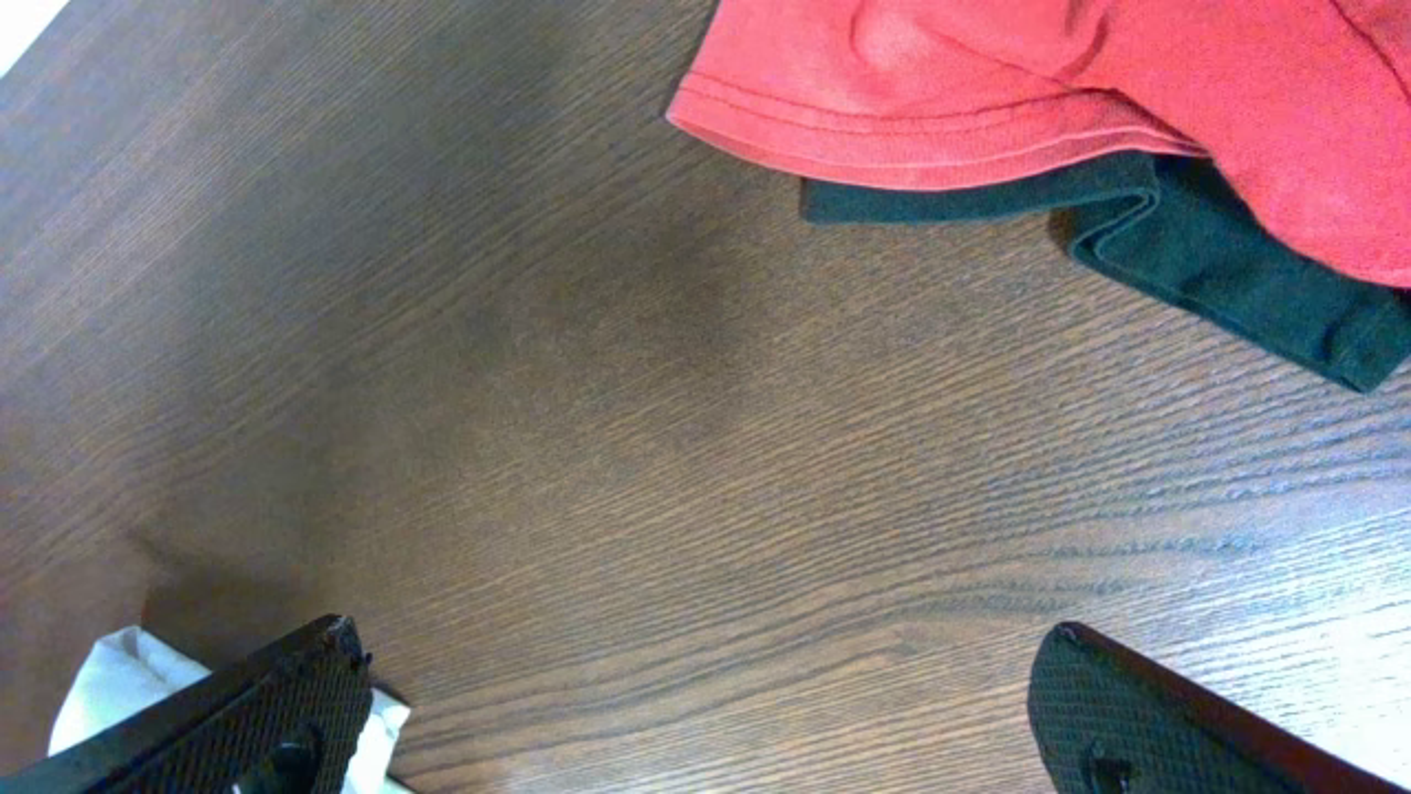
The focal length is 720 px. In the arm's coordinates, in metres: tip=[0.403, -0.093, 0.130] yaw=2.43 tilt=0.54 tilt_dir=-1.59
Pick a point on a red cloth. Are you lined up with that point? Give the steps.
Red cloth: pixel (913, 95)
Where the gripper would land: (859, 498)
Error right in the image ≈ 0.016 m
Error up in the image ≈ 0.121 m
Image right, in the arm's axes = (cos(yaw), sin(yaw)) = (cos(2.43), sin(2.43)) = (-0.757, 0.653)
Image up, in the arm's axes = (-sin(yaw), cos(yaw)) = (-0.653, -0.757)
Move = error right × image right + error up × image up = 0.016 × (-0.757, 0.653) + 0.121 × (-0.653, -0.757) = (-0.091, -0.081) m
New position = tip + move = (0.403, -0.093) + (-0.091, -0.081) = (0.312, -0.174) m
Length of the move = √((-0.091)² + (-0.081)²) = 0.122 m
Lined up (within 0.02 m)? 0.122 ≥ 0.02, so no
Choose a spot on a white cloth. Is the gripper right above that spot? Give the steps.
White cloth: pixel (159, 671)
Where the gripper would land: (859, 498)
Error right in the image ≈ -0.336 m
Error up in the image ≈ -0.106 m
Image right, in the arm's axes = (cos(yaw), sin(yaw)) = (cos(2.43), sin(2.43)) = (-0.757, 0.653)
Image up, in the arm's axes = (-sin(yaw), cos(yaw)) = (-0.653, -0.757)
Move = error right × image right + error up × image up = -0.336 × (-0.757, 0.653) + (-0.106) × (-0.653, -0.757) = (0.324, -0.139) m
New position = tip + move = (0.403, -0.093) + (0.324, -0.139) = (0.727, -0.232) m
Length of the move = √(0.324² + (-0.139)²) = 0.353 m
Lined up (within 0.02 m)? 0.353 ≥ 0.02, so no
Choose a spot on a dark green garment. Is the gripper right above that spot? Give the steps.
Dark green garment: pixel (1169, 232)
Where the gripper would land: (859, 498)
Error right in the image ≈ 0.082 m
Error up in the image ≈ 0.077 m
Image right, in the arm's axes = (cos(yaw), sin(yaw)) = (cos(2.43), sin(2.43)) = (-0.757, 0.653)
Image up, in the arm's axes = (-sin(yaw), cos(yaw)) = (-0.653, -0.757)
Move = error right × image right + error up × image up = 0.082 × (-0.757, 0.653) + 0.077 × (-0.653, -0.757) = (-0.112, -0.005) m
New position = tip + move = (0.403, -0.093) + (-0.112, -0.005) = (0.291, -0.098) m
Length of the move = √((-0.112)² + (-0.005)²) = 0.112 m
Lined up (within 0.02 m)? 0.112 ≥ 0.02, so no
